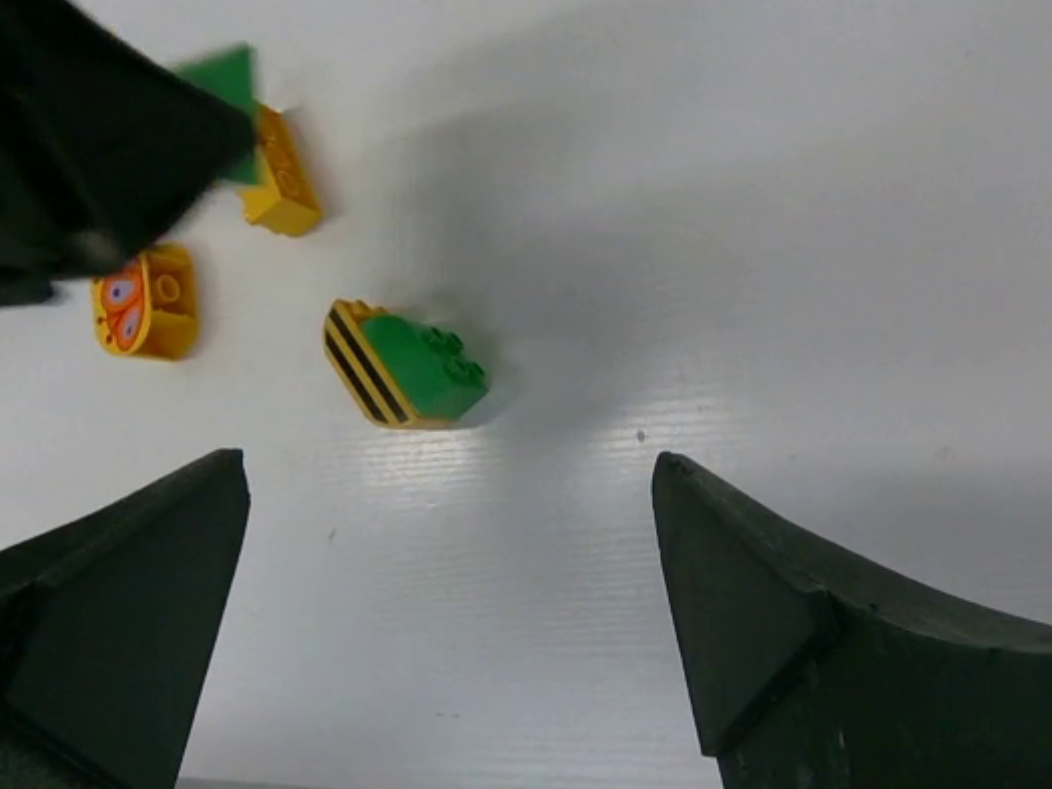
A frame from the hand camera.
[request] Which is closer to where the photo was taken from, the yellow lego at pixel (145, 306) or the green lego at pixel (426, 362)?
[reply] green lego
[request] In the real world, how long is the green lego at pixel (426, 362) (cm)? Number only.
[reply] 5
